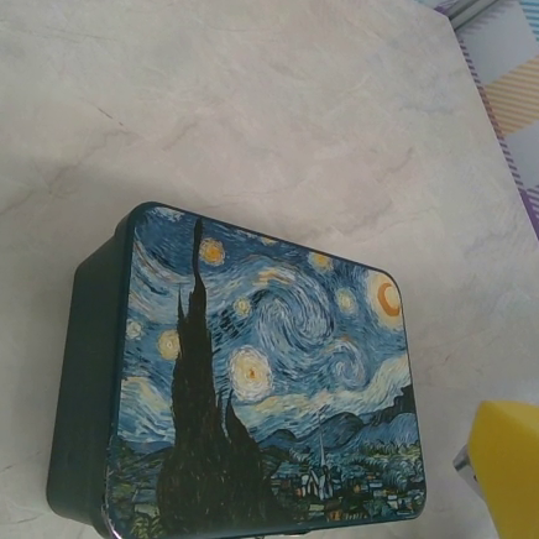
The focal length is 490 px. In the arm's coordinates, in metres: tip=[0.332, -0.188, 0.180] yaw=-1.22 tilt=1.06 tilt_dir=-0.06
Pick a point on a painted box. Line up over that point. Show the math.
Painted box: pixel (236, 391)
Going straight down, the gripper lands at: (10, 463)
Error right in the picture ≈ 0.066 m
Error up in the picture ≈ 0.025 m
Picture right, in the arm's axes = (cos(yaw), sin(yaw)) = (cos(-1.22), sin(-1.22)) = (0.344, -0.939)
Picture up, in the arm's axes = (-sin(yaw), cos(yaw)) = (0.939, 0.344)
Move = error right × picture right + error up × picture up = 0.066 × (0.344, -0.939) + 0.025 × (0.939, 0.344) = (0.046, -0.053) m
Goal = tip + move = (0.332, -0.188) + (0.046, -0.053) = (0.378, -0.241) m
Distance to move = √(0.046² + (-0.053)²) = 0.070 m
Already lined up (within 0.02 m)? 0.070 ≥ 0.02, so no
